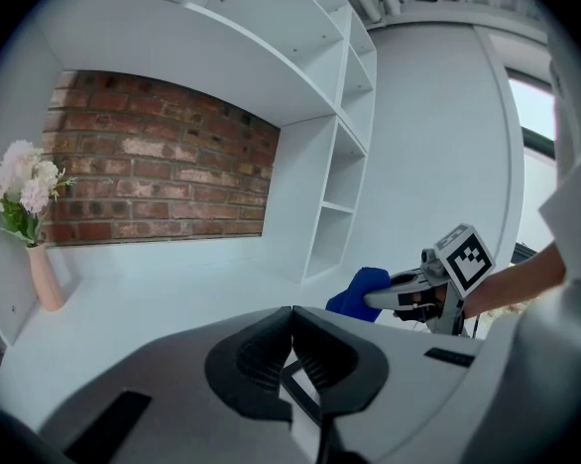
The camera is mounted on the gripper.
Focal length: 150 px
How far do you reckon the spot at pixel (349, 148) is from the spot at pixel (248, 232)? In inches, please. A rough figure will do.
Approximately 21 inches

Now find how far the spot at pixel (391, 218) is from the spot at pixel (172, 153). In inches, please. A rough figure will do.
Approximately 34 inches

What is the Euclidean distance between the spot at pixel (406, 150) and the spot at pixel (307, 136)? In inches, please. A rough figure will do.
Approximately 19 inches

I need to know: is the spot at pixel (349, 148) over 30 inches from the camera?
No

